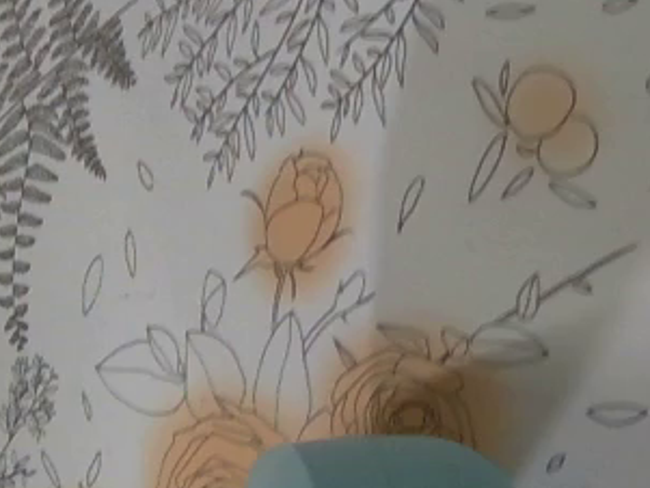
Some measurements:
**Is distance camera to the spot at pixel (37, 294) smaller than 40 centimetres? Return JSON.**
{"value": true}

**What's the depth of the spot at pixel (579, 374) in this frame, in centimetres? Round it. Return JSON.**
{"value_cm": 11}

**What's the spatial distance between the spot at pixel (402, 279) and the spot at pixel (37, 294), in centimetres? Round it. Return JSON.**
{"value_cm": 9}

